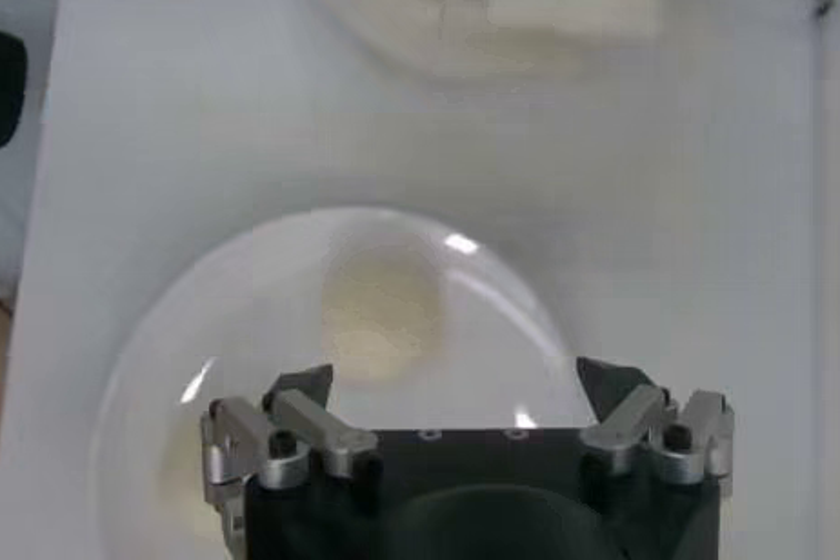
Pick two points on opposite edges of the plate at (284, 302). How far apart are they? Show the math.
True span: about 28.8 cm
Edge pixels: (93, 444), (527, 287)
Span in pixels = sqrt((527 - 93)^2 + (444 - 287)^2) = 462 px
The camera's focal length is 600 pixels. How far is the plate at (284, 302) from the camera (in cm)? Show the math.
Distance = focal length * true span / span in pixels = 600 * 28.8 / 462 = 37.4 cm
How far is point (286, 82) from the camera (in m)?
0.422
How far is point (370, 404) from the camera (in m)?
0.405
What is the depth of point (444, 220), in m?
0.432
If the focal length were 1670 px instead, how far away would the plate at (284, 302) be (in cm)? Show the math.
Distance = focal length * true span / span in pixels = 1670 * 28.8 / 462 = 104.1 cm
